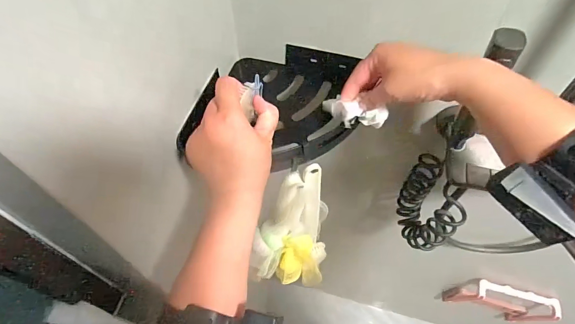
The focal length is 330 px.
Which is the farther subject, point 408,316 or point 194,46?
point 408,316

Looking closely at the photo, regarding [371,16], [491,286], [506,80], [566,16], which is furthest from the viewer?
[491,286]

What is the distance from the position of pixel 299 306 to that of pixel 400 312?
0.42 m

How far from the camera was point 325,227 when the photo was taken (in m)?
1.45

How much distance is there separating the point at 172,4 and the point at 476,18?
350 mm

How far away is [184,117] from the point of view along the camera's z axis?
0.41 meters

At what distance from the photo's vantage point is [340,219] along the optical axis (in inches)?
55.84

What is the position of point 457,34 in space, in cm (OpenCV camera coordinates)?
(21.3, -16.0, 41.7)

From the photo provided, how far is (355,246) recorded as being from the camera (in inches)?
56.06

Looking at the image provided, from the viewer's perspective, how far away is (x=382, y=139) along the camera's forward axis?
1.27 meters

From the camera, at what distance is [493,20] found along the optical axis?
0.39 metres

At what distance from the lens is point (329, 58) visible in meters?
0.50

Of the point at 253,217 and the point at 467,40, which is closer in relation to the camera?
the point at 253,217

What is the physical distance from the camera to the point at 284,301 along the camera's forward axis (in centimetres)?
146.4

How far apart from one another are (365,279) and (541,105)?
1.28 m

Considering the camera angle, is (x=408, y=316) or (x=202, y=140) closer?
(x=202, y=140)

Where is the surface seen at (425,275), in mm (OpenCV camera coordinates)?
(544, 448, 1315)

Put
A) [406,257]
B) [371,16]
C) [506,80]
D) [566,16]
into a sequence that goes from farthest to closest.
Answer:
[406,257]
[371,16]
[566,16]
[506,80]

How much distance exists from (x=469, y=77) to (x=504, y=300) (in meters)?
1.04

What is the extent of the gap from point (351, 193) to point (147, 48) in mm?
1151

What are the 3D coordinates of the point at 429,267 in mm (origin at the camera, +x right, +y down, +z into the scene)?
(554, 411, 1299)

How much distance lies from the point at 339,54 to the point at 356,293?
1.22m

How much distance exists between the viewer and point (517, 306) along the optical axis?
3.362 ft
